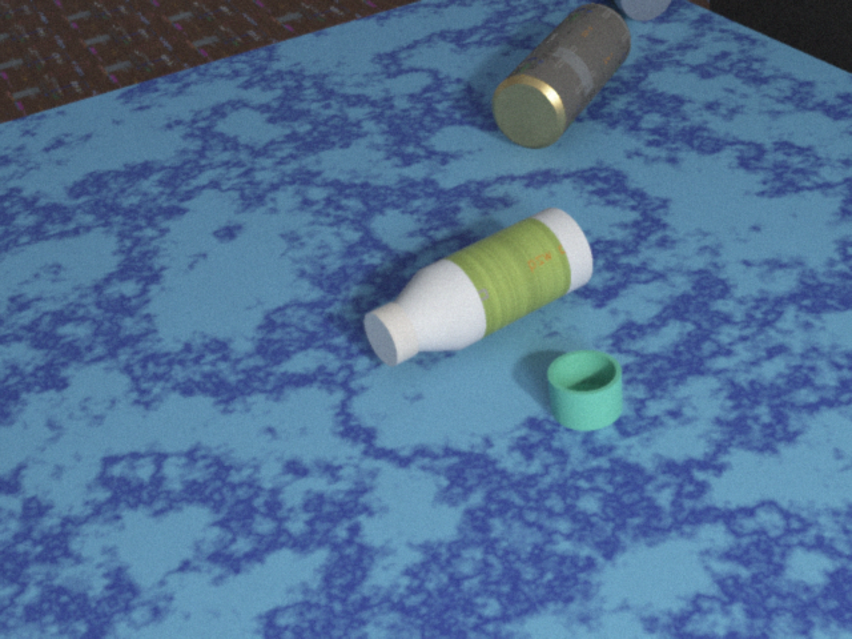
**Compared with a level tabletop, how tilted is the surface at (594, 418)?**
around 89°

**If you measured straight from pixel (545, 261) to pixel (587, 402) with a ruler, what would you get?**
around 0.098 meters

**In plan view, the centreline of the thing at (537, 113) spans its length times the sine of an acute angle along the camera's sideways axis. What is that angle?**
around 32°

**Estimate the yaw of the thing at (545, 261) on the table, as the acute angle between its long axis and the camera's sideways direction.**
around 35°

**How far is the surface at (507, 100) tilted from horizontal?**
around 90°

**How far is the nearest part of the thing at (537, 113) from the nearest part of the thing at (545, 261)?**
around 0.136 meters

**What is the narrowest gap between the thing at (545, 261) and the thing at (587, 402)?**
around 0.049 meters

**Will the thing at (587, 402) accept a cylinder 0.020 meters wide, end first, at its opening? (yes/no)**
yes

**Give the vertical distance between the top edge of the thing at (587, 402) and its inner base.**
around 0.019 meters

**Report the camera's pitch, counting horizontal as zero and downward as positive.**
around 34°

